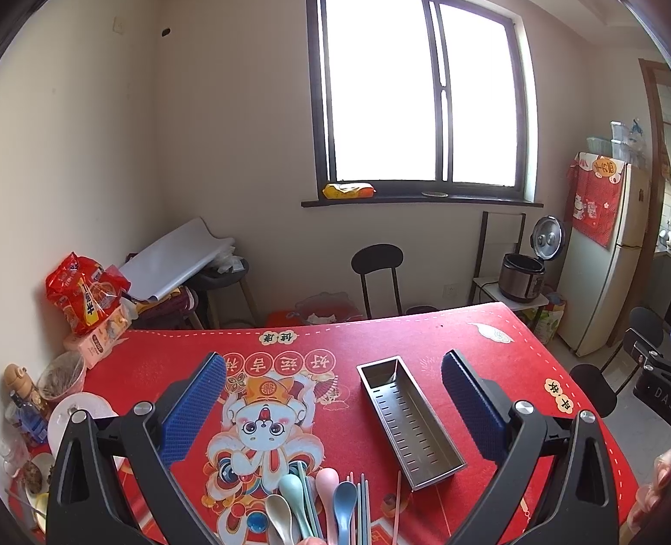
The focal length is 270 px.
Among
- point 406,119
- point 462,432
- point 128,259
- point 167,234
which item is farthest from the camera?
point 406,119

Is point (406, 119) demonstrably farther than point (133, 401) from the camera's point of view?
Yes

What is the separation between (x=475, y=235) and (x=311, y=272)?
0.991 meters

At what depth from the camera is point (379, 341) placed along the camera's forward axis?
643 mm

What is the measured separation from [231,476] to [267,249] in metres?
1.133

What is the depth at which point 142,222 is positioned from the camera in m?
1.010

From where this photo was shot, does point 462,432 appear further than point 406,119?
No

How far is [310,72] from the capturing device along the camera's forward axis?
1023mm

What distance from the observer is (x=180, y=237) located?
1095 millimetres

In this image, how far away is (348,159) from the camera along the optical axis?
133.0 centimetres

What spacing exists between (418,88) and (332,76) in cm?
48.3

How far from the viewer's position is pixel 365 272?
1151 millimetres

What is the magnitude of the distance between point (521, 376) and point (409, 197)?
1.028 meters

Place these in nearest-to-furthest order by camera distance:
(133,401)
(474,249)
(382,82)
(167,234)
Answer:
(133,401) → (167,234) → (382,82) → (474,249)

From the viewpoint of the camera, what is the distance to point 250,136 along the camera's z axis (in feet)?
3.655

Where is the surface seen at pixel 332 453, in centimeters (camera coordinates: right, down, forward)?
(-0.4, 30.8, 37.8)

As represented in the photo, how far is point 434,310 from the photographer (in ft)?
5.243

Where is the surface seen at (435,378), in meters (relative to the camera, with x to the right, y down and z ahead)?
(0.218, 0.228, 0.516)

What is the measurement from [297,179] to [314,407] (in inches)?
41.23

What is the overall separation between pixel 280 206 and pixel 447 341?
992mm

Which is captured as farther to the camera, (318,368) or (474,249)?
(474,249)

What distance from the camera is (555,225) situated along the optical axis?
3.711 feet

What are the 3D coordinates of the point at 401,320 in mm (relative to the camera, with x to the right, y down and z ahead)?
(184, 132, 713)
